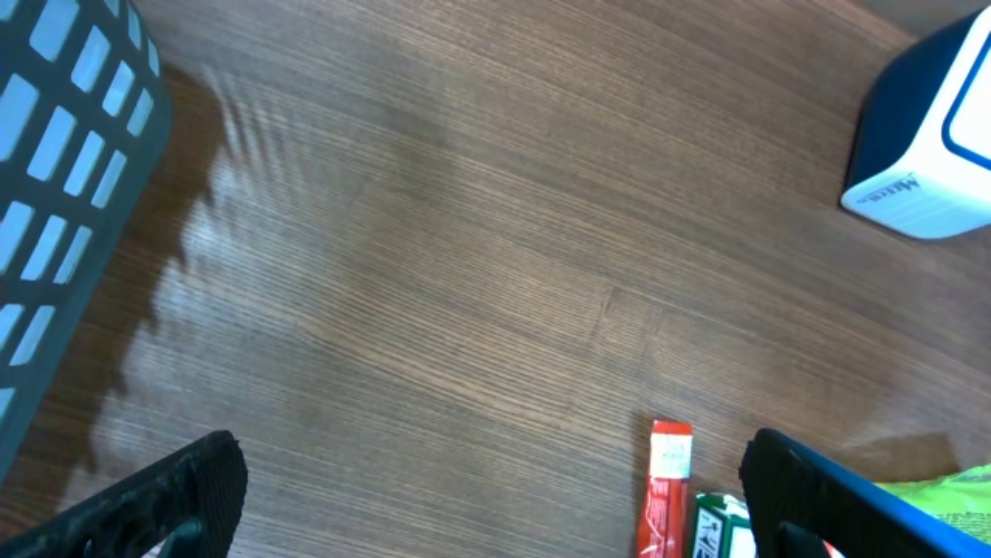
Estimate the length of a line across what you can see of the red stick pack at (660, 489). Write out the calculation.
True size ≈ 2.6 cm
Edge pixels: (645, 488), (687, 492)
Apparent size = √((687 − 645)² + (492 − 488)²) = 42 px
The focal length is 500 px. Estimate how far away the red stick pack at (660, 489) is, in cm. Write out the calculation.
Depth = focal length × true size ÷ apparent size = 500 × 2.6 ÷ 42 = 31.0 cm
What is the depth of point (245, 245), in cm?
28.3
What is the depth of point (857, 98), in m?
0.37
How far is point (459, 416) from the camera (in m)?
0.29
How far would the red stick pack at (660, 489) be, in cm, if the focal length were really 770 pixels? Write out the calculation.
Depth = focal length × true size ÷ apparent size = 770 × 2.6 ÷ 42 = 47.7 cm
